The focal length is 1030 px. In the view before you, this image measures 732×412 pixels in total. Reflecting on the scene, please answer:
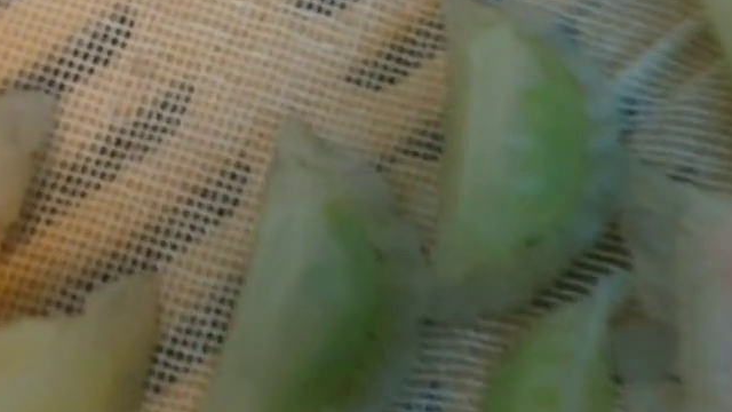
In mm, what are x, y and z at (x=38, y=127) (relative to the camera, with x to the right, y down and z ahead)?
(-42, -10, 142)

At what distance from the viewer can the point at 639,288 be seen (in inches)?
5.16

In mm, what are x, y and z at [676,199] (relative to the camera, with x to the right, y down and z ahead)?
(41, -1, 133)

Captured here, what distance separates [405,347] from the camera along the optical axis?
0.133m

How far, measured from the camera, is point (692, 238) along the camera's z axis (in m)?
0.130

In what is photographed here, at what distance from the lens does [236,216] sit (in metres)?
0.140

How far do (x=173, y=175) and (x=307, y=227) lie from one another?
0.069ft

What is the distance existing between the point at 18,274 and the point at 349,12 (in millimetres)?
56

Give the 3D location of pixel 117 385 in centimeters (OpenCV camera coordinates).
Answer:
(-3.0, 2.2, 13.1)

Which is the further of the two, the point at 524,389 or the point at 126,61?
the point at 126,61

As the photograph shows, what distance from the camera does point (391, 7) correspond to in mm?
148

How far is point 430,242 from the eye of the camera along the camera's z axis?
0.136m

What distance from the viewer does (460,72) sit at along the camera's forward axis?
5.45 inches

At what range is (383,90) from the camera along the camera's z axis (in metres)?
0.145

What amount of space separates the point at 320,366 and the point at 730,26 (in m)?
0.071

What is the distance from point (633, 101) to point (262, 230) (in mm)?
54

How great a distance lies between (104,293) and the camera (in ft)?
0.440

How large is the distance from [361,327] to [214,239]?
0.024 metres

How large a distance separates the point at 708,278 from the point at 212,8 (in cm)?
7.7
